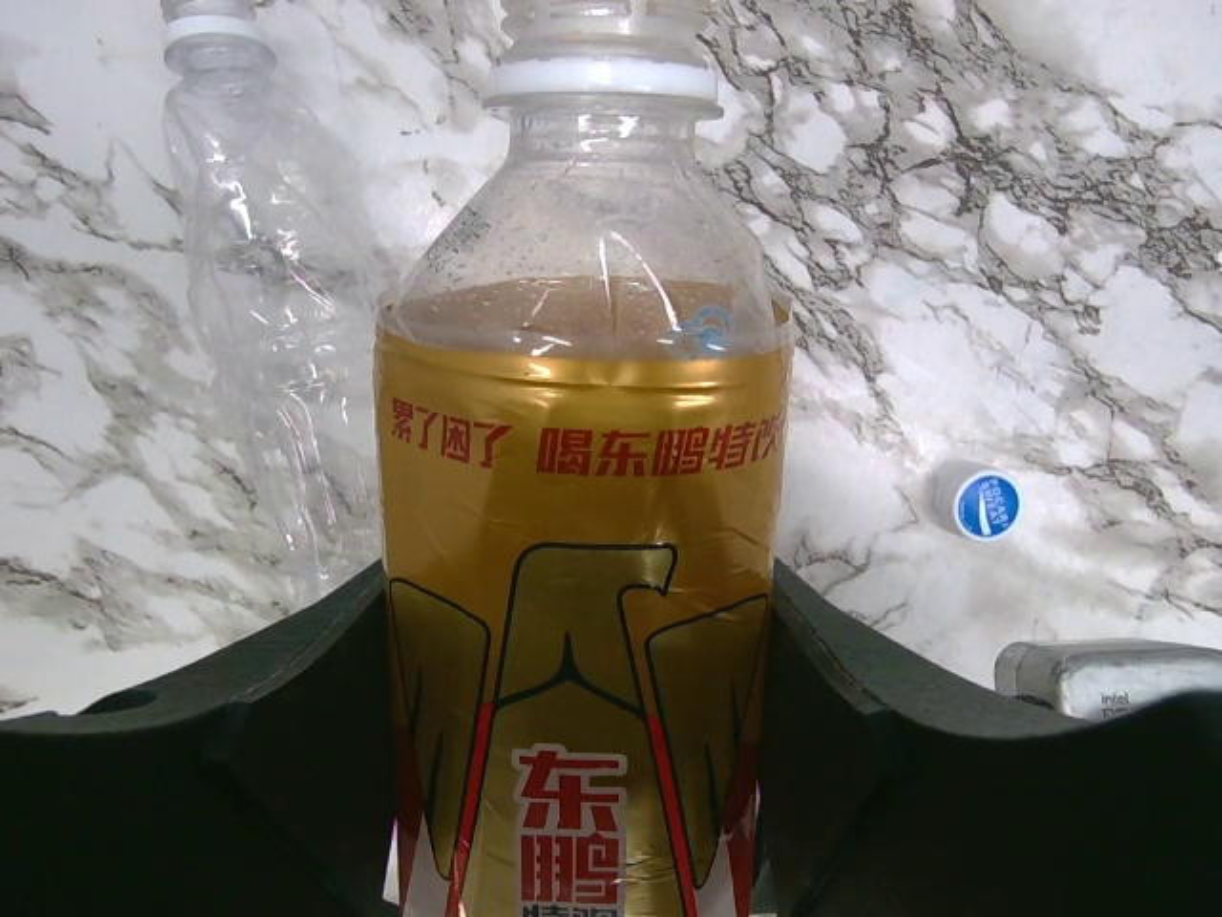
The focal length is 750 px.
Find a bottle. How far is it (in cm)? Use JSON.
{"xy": [583, 348], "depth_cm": 9.6}
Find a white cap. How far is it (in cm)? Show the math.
Pixel: (978, 497)
Edges: (937, 488), (1018, 515)
Apparent size = √((1018 − 937)² + (515 − 488)²) = 85 px
True size ≈ 3.2 cm
Distance from the camera = focal length × true size ÷ apparent size = 750 × 3.2 ÷ 85 = 28.2 cm
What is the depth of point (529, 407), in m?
0.095
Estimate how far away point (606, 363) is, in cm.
9.5
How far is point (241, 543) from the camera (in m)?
0.297
